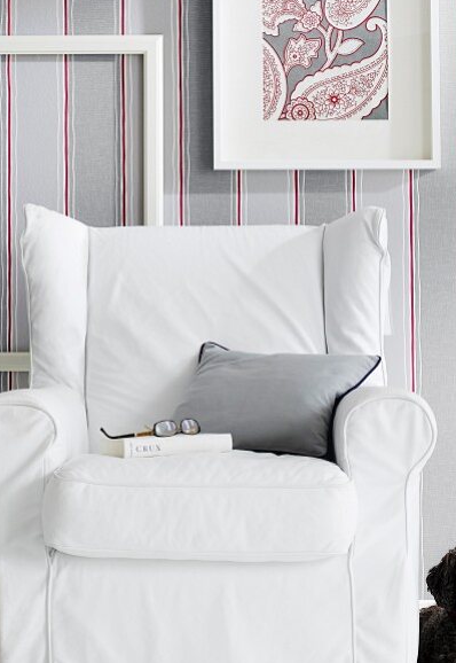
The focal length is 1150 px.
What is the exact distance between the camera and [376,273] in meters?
2.63

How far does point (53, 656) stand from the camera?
2.17m

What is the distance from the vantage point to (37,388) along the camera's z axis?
97.1 inches

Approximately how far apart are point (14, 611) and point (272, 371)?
0.72 meters

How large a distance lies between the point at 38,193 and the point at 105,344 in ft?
1.58

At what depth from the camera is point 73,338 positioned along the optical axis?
2.66 m

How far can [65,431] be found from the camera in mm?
2243

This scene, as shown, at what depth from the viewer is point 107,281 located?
2.71m

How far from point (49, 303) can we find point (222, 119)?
680 millimetres

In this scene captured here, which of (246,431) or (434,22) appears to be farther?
(434,22)

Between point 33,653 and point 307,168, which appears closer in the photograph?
point 33,653

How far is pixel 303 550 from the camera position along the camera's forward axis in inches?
83.3

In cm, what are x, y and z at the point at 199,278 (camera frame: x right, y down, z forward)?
(-7, -13, 271)

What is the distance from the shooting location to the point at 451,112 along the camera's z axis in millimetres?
2946

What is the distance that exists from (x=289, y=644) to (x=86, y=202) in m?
1.26

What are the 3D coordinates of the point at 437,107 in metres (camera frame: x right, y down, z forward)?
(0.52, -0.56, 2.91)

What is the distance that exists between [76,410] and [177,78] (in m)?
0.96

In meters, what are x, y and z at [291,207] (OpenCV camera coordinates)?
(0.16, -0.32, 2.93)

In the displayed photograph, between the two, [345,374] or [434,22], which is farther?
[434,22]

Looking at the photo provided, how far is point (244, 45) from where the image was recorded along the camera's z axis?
2.94 metres

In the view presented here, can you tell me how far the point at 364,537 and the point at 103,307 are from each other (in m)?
0.86
